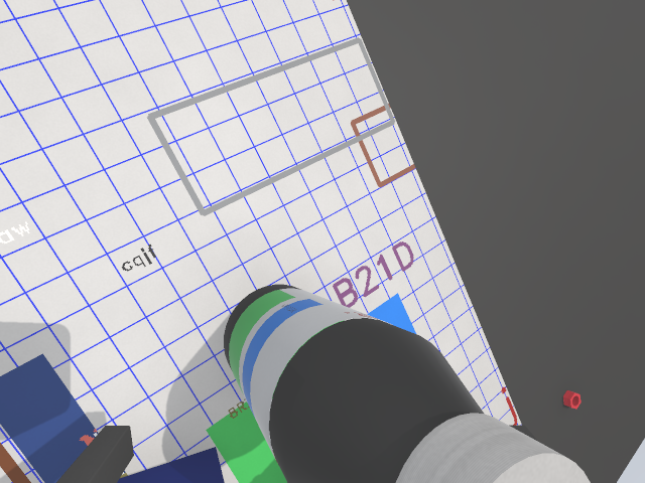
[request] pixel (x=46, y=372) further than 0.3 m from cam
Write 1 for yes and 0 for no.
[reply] 0
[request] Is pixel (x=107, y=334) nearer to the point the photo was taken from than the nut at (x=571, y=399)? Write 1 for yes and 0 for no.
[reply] 1
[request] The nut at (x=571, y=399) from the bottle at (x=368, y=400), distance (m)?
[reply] 0.239 m.
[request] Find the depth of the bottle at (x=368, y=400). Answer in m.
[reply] 0.071 m.
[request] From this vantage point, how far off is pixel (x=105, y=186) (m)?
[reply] 0.141 m.
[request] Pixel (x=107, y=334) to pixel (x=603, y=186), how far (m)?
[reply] 0.309 m.
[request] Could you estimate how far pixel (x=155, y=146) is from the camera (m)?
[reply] 0.148 m.
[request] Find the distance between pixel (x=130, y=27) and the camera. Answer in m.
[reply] 0.144 m.
